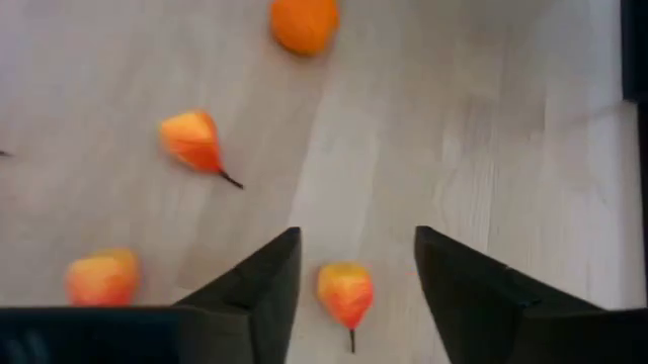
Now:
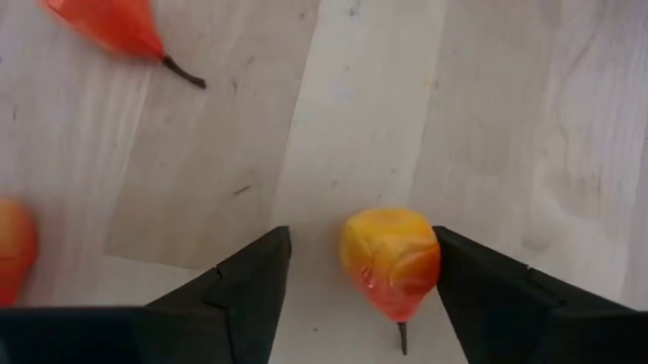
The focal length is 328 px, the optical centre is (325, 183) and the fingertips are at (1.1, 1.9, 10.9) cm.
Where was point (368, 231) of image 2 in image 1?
[335, 273]
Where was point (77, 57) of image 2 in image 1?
[171, 169]
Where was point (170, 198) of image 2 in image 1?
[218, 253]
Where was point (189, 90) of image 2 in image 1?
[234, 190]
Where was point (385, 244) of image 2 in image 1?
[344, 282]
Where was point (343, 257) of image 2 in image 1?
[321, 288]
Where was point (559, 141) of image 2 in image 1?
[442, 225]
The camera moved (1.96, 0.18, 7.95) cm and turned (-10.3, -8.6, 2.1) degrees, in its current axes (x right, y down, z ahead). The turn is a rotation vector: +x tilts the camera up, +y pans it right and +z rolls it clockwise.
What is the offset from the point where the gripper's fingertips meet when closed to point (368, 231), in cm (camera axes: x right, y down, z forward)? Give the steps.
Same point in image 1: (335, 273)
Lens distortion: small, but the point shifts too little to triangulate reliably
Depth by eye ≈ 8.9 cm
Right of the camera = (x - centre x) × depth / focal length = (368 - 325) × 8.9 / 328 = 1.2 cm
Down from the camera = (y - centre y) × depth / focal length = (231 - 183) × 8.9 / 328 = 1.3 cm
From the fingertips = (right, down, depth) - fingertips = (1.2, 1.3, 8.9) - (1.1, 1.9, 10.9) = (0.1, -0.6, -2.0) cm
Between the fingers? maybe
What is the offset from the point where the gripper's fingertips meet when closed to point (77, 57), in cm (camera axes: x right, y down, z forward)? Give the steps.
Same point in image 1: (171, 169)
Lens distortion: small
Corrected for the turn = (171, 169) rotated by (10.3, 8.6, -2.1) degrees = (224, 116)
Shift in x = 224 - 77 = 147 px
Pixels from centre = 224 - 325 = -101 px
Depth = (focal length × move right - pixels from centre × move ahead) / shift = (328 × 1.96 - (-101) × 7.95) / 147 = (642.88 - (-802.95)) / 147 = 1445.83 / 147 = 9.8 cm
Right of the camera ≈ -7.6 cm
Down from the camera ≈ -3.9 cm
From the fingertips = (right, down, depth) - fingertips = (-7.6, -3.9, 9.8) - (1.1, 1.9, 10.9) = (-8.7, -5.8, -1.1) cm
Between the fingers? no
